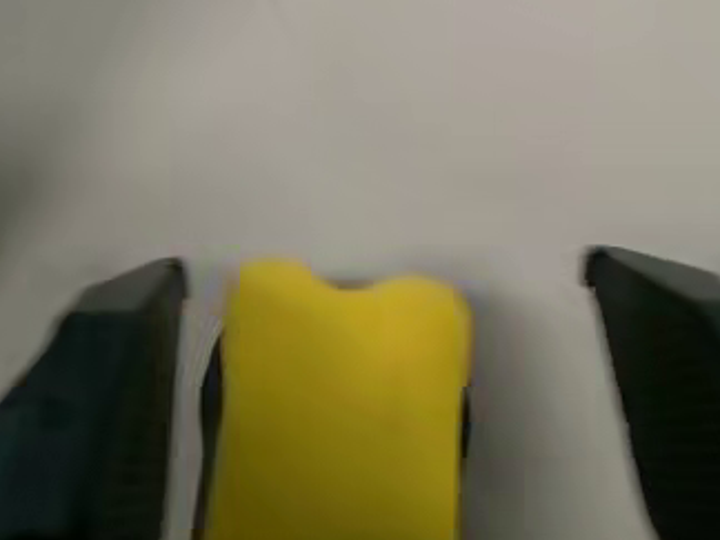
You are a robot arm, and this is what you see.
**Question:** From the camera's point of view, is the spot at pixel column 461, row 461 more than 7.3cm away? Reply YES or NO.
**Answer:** YES

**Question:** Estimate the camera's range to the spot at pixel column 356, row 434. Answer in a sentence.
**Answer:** The camera is separated from the spot at pixel column 356, row 434 by 10.6cm.

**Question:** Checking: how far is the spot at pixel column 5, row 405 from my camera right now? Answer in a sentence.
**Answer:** As far as I can tell, the spot at pixel column 5, row 405 is 6.9cm from the camera.

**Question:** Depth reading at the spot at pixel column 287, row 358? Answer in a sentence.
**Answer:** In this image, the depth of the spot at pixel column 287, row 358 is roughly 10.7cm.

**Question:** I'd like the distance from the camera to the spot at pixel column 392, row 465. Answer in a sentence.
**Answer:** Looking through the camera, the spot at pixel column 392, row 465 is about 10.5cm away.

